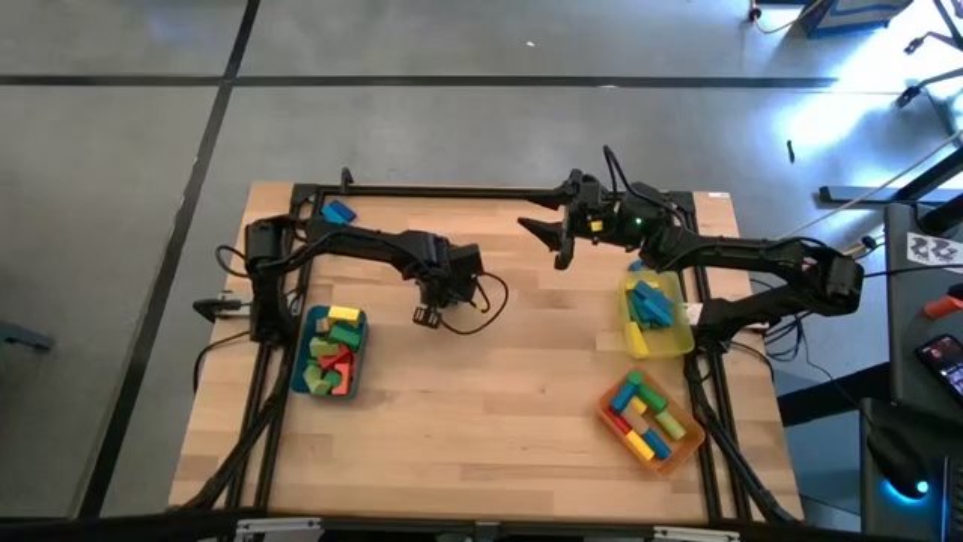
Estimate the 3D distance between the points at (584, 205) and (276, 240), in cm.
47.3
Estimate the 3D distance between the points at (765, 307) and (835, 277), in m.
0.133
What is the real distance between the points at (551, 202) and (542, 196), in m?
0.024
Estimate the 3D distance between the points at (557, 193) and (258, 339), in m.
0.645
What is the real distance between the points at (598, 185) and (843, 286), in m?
0.372
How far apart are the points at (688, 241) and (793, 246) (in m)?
0.144
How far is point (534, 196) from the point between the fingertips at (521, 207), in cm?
3.2
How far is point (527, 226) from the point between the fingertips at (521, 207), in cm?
3.8
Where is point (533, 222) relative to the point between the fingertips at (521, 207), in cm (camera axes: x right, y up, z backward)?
1.8, -2.8, 2.3
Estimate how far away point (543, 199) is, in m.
0.839
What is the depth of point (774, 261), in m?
0.692
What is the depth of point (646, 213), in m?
0.721
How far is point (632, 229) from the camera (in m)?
0.764
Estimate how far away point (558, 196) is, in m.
0.829
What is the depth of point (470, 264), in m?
0.880
